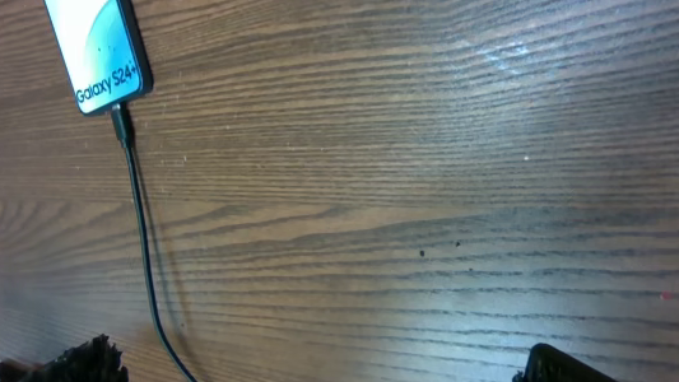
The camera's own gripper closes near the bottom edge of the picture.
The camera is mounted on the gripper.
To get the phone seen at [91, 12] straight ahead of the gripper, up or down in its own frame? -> up
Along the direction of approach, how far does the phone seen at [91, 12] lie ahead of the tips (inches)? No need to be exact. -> ~8in
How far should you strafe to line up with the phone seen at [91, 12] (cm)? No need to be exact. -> left by 15cm
